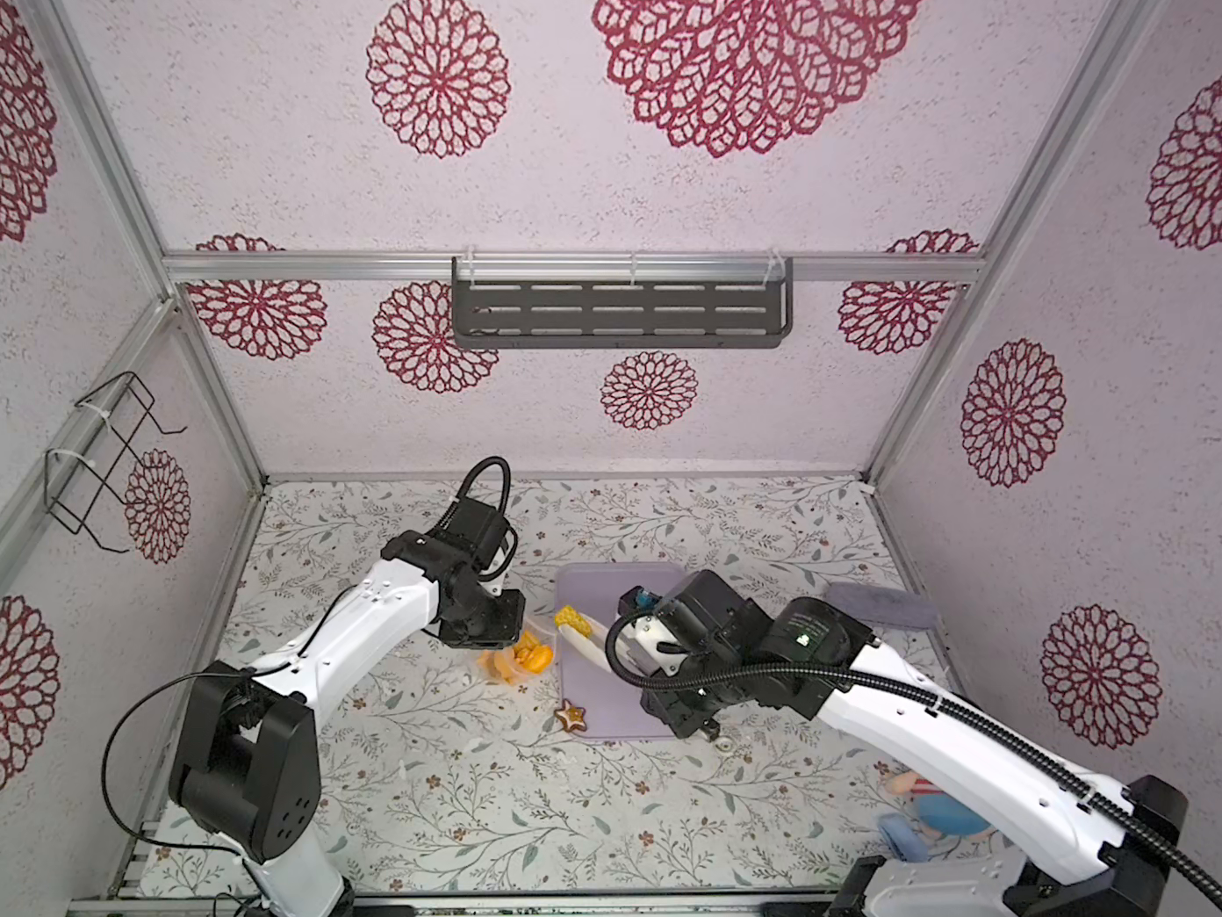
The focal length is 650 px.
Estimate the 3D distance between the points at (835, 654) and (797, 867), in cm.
45.8
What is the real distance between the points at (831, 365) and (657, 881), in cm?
85.4
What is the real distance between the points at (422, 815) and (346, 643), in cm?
42.8
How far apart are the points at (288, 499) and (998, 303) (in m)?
1.198
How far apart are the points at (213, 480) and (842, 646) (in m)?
1.053
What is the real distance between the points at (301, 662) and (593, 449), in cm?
84.6
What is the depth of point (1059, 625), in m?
0.855
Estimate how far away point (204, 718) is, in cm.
46.6
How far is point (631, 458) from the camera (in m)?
1.271
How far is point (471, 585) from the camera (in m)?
0.668
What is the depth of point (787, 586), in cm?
108.4
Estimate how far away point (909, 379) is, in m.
1.116
